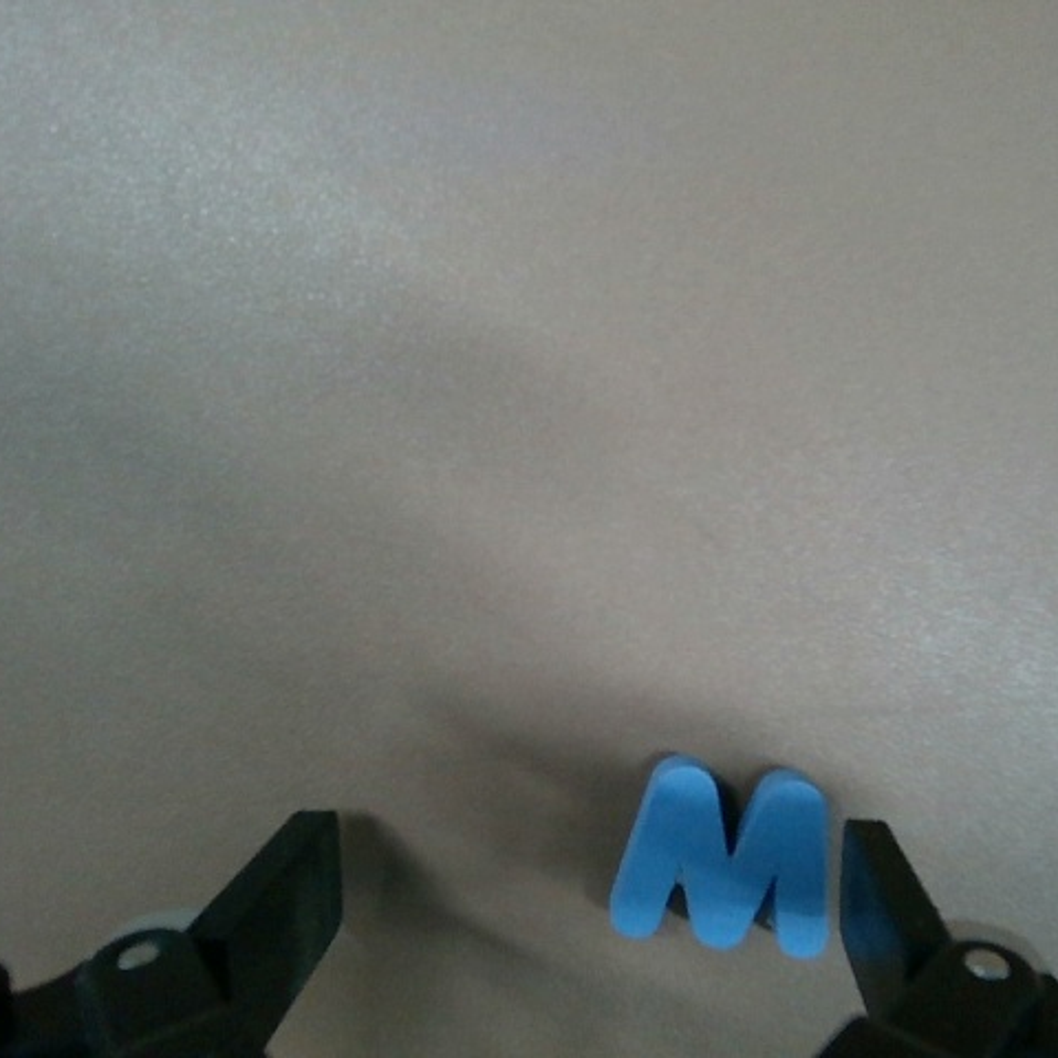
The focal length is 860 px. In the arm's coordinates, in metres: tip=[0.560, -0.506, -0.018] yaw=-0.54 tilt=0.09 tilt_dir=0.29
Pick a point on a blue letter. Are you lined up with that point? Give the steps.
Blue letter: at (726, 856)
Spot straight below the gripper: (592, 861)
Error right in the image ≈ 0.023 m
Error up in the image ≈ 0.008 m
Image right, in the arm's axes = (cos(yaw), sin(yaw)) = (cos(-0.54), sin(-0.54)) = (0.858, -0.514)
Image up, in the arm's axes = (-sin(yaw), cos(yaw)) = (0.514, 0.858)
Move = error right × image right + error up × image up = 0.023 × (0.858, -0.514) + 0.008 × (0.514, 0.858) = (0.024, -0.005) m
New position = tip + move = (0.560, -0.506) + (0.024, -0.005) = (0.584, -0.511) m
Distance to move = √(0.024² + (-0.005)²) = 0.025 m
Lined up (within 0.02 m)? 0.025 ≥ 0.02, so no
